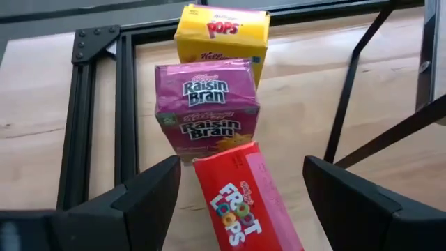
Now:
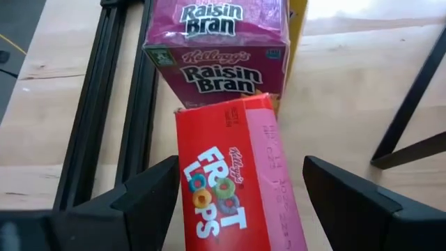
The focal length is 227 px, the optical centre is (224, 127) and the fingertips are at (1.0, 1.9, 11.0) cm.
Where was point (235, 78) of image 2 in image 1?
[220, 127]
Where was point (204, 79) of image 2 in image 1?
[196, 130]
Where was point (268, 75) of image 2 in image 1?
[246, 123]
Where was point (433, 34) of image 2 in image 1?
[343, 74]
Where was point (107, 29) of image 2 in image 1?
[82, 85]
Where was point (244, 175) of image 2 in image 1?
[254, 199]
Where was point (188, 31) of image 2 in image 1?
[191, 102]
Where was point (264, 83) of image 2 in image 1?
[242, 128]
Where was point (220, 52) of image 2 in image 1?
[212, 113]
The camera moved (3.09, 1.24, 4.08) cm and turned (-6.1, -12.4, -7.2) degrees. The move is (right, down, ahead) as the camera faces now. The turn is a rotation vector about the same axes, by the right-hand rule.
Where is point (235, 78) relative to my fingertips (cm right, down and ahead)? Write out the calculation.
Same point in image 1: (220, 127)
Lens distortion: small
Without the rotation = (220, 127) rotated by (6.1, 12.4, 7.2) degrees = (271, 105)
Disparity in x = 271 - 235 = 36 px
Pixels from centre = 271 - 224 = 47 px
Depth = (focal length * move right - pixels from centre * move ahead) / disparity = (227 * 3.09 - 47 * 4.08) / 36 = (701.43 - 191.76) / 36 = 509.67 / 36 = 14.2 cm
Right of the camera = (x - centre x) * depth / focal length = (235 - 224) * 14.2 / 227 = 0.7 cm
Down from the camera = (y - centre y) * depth / focal length = (78 - 127) * 14.2 / 227 = -3.1 cm
From the fingertips = (right, down, depth) - fingertips = (0.7, -3.1, 14.2) - (1.0, 1.9, 11.0) = (-0.3, -5.0, 3.2) cm
If I closed now, would that point be between the fingertips? no
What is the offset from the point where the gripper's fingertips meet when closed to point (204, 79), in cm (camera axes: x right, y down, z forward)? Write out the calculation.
Same point in image 1: (196, 130)
Lens distortion: small
Without the rotation = (196, 130) rotated by (6.1, 12.4, 7.2) degrees = (247, 105)
Disparity in x = 247 - 204 = 43 px
Pixels from centre = 247 - 224 = 23 px
Depth = (focal length * move right - pixels from centre * move ahead) / disparity = (227 * 3.09 - 23 * 4.08) / 43 = (701.43 - 93.84) / 43 = 607.59 / 43 = 14.1 cm
Right of the camera = (x - centre x) * depth / focal length = (204 - 224) * 14.1 / 227 = -1.2 cm
Down from the camera = (y - centre y) * depth / focal length = (79 - 127) * 14.1 / 227 = -3.0 cm
From the fingertips = (right, down, depth) - fingertips = (-1.2, -3.0, 14.1) - (1.0, 1.9, 11.0) = (-2.2, -4.9, 3.1) cm
If I closed now, would that point be between the fingertips? no
